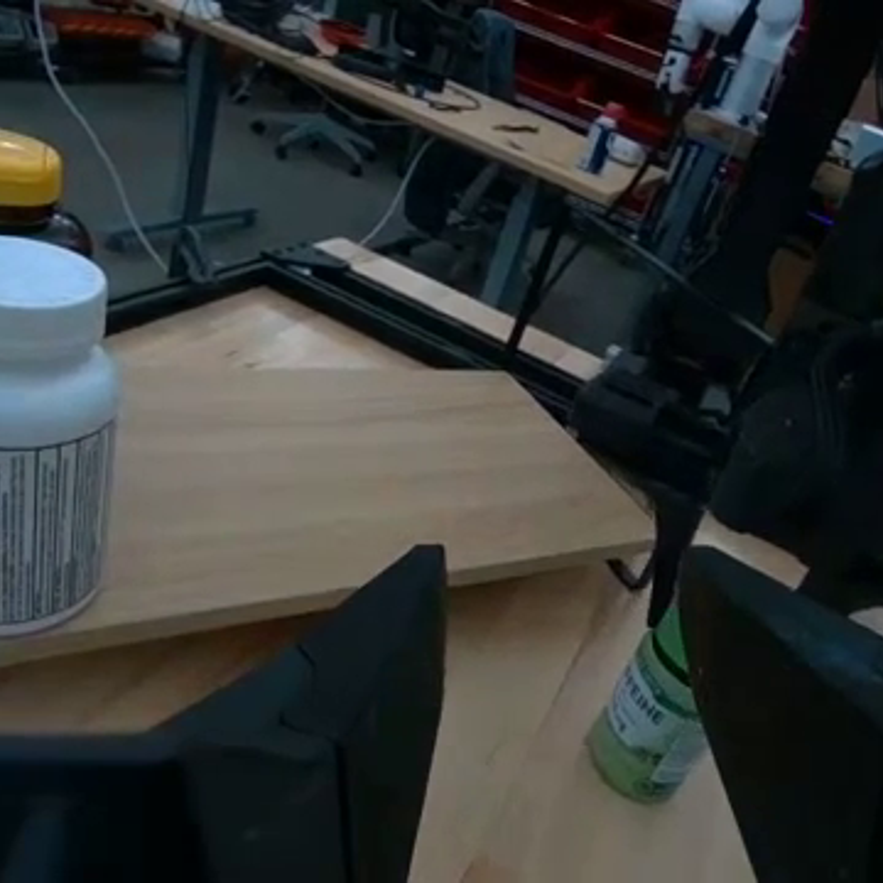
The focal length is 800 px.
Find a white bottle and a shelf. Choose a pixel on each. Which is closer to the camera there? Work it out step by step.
White bottle: pixel (8, 430), depth ~ 23.8 cm
Shelf: pixel (253, 467), depth ~ 41.1 cm
Comparison: 23.8 < 41.1
Closer to the camera: white bottle
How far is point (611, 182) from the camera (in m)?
1.919
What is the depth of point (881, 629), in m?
0.558
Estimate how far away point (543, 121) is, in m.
2.268
